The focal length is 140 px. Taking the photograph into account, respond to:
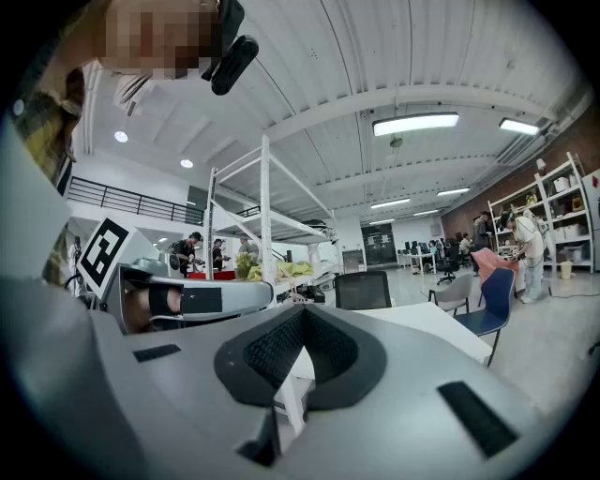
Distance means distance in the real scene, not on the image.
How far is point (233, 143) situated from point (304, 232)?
6.829 ft

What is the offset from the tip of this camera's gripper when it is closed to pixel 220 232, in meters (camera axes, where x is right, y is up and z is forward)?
(-0.702, 0.082, 1.017)

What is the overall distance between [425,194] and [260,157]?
18.755 ft

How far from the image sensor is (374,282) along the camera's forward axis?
1.193 m

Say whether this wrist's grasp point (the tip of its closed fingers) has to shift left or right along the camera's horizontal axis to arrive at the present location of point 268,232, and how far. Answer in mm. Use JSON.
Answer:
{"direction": "left", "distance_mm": 186}

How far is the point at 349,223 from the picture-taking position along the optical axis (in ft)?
17.382

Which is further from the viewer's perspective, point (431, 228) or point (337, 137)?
point (431, 228)

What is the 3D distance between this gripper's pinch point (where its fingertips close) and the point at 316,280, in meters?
2.476

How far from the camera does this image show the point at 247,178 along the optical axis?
1158mm

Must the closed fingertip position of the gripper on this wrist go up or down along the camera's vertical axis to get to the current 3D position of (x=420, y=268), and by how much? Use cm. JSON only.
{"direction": "down", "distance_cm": 121.2}

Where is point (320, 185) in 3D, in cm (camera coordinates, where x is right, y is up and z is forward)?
(45.2, 130.6, 354.4)

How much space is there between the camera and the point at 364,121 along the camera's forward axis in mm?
1673

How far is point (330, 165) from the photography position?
9.176 ft

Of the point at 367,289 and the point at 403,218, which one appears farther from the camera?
the point at 403,218

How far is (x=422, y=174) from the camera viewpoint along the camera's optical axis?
2.989 m

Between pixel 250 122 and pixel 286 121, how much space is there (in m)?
0.528

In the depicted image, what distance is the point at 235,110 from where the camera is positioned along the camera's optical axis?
54.57 inches

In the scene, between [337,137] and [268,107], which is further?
[337,137]

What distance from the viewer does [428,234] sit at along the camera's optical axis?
452.1 cm

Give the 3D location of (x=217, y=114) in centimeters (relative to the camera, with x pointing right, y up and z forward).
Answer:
(-115.3, 162.2, 137.9)

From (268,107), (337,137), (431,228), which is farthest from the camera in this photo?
(431,228)

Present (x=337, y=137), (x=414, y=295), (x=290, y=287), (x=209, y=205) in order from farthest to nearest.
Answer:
(x=414, y=295), (x=337, y=137), (x=209, y=205), (x=290, y=287)

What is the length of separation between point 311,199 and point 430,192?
5129mm

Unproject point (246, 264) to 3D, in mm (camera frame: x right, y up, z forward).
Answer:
(-505, -264, 1197)

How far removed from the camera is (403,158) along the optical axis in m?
2.484

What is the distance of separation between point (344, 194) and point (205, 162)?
12.432 ft

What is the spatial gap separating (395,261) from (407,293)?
2.194 meters
